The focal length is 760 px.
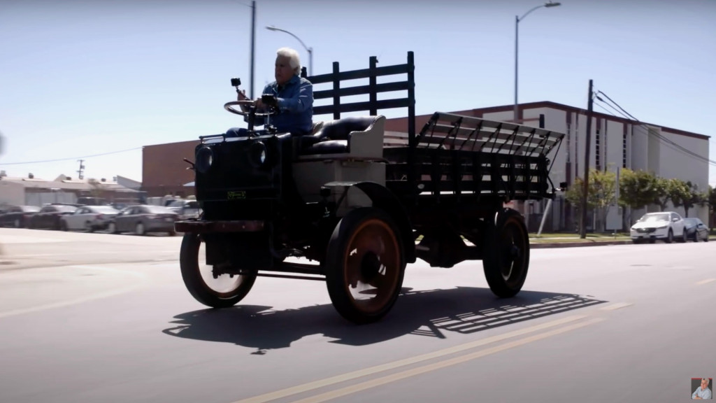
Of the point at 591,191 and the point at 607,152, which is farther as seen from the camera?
the point at 607,152

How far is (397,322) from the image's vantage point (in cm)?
779

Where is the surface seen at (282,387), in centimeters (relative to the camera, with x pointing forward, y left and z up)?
(515, 51, -126)

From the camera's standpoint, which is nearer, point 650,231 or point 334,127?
point 334,127

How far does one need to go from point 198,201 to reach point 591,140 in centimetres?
4713

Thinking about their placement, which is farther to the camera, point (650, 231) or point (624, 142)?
point (624, 142)

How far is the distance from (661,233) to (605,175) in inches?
374

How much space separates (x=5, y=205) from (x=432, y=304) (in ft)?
183

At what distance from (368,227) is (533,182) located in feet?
13.4

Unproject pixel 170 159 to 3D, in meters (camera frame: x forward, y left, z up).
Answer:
(64.75, 15.93, 3.54)

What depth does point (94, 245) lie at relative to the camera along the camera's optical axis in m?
23.2

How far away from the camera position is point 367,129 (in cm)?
798

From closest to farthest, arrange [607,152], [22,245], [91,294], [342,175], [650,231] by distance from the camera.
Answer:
1. [342,175]
2. [91,294]
3. [22,245]
4. [650,231]
5. [607,152]

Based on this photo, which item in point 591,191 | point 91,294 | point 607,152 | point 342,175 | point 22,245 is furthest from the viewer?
point 607,152

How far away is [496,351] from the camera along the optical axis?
252 inches

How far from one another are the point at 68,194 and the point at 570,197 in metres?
44.0

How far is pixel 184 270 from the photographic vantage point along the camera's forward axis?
8141 mm

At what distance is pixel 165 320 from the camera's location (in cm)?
797

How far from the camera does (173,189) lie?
63906 mm

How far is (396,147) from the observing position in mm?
8695

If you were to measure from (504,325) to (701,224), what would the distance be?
3472 centimetres

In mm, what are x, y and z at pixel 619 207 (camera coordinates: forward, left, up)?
(52031, -17873, -407)

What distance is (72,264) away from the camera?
15.9 meters
